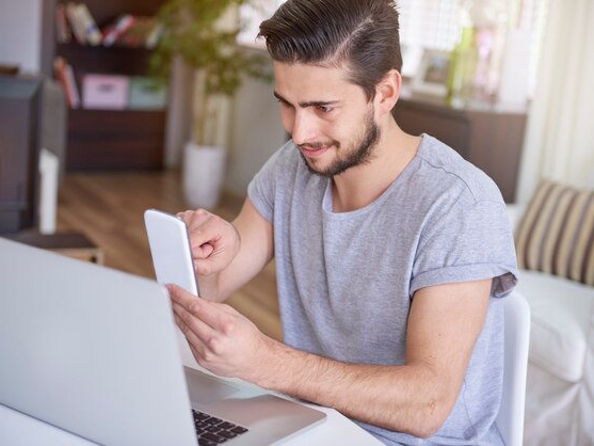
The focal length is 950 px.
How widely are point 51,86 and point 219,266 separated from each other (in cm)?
366

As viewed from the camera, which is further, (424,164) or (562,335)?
(562,335)

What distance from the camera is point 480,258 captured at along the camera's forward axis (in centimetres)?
134

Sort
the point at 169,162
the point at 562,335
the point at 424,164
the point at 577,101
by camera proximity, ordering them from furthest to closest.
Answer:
the point at 169,162
the point at 577,101
the point at 562,335
the point at 424,164

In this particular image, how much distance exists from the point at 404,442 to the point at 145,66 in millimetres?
5050

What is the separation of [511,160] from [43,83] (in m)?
1.78

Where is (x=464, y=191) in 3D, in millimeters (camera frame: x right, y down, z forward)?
(247, -46, 1403)

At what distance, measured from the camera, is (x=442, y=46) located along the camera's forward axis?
4.47m

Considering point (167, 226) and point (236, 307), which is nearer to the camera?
point (167, 226)

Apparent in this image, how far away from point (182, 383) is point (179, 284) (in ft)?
0.85

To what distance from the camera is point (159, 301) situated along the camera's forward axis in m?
0.91

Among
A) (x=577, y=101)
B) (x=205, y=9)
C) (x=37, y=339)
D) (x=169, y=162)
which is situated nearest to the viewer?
(x=37, y=339)

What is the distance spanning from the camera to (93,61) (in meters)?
6.02

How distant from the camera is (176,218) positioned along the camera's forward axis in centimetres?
117

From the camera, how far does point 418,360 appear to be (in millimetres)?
1297

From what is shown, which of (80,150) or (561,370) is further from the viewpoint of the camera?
(80,150)

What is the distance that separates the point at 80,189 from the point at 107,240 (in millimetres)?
1120

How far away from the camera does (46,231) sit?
383 centimetres

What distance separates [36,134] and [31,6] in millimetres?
800

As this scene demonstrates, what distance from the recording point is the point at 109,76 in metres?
5.91

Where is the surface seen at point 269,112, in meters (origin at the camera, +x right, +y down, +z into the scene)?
(-0.16, -0.64, 5.53)

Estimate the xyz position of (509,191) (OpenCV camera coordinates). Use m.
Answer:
(0.83, -0.12, 3.72)

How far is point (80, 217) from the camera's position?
4.86 metres
